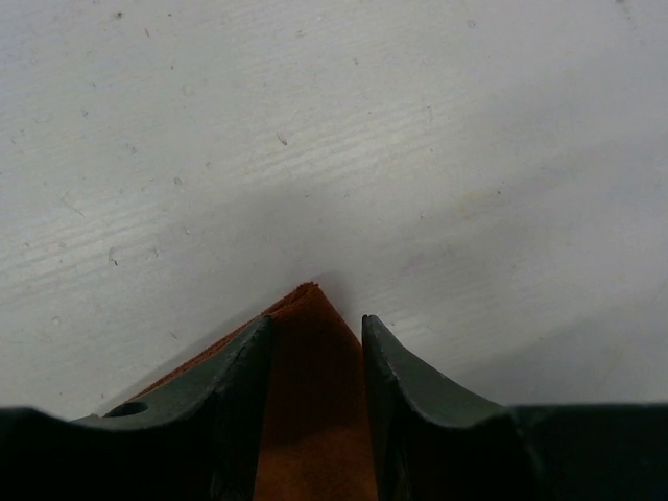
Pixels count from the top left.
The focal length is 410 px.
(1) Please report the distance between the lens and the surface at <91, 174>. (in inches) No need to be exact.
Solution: ~6 inches
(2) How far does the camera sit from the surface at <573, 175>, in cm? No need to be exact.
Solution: ~18 centimetres
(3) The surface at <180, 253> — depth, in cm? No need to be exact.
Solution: ~16 centimetres
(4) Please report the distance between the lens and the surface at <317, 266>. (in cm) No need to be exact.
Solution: ~17 centimetres
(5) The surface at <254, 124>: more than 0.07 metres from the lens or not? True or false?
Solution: true
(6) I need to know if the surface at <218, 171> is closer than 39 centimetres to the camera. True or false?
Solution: true
